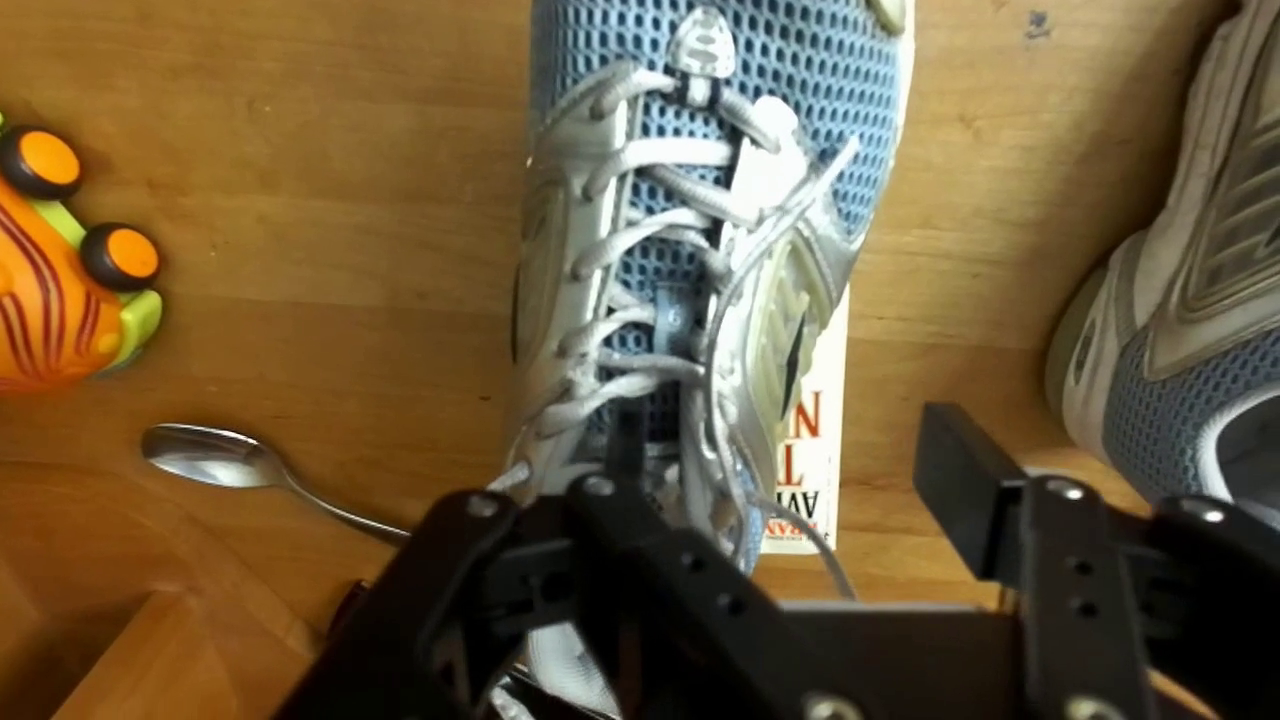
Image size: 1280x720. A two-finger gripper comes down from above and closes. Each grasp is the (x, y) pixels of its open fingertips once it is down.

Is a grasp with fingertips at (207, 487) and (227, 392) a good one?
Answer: Yes

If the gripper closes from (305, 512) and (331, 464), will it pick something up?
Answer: Yes

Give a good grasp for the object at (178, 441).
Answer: [[241, 492], [262, 415]]

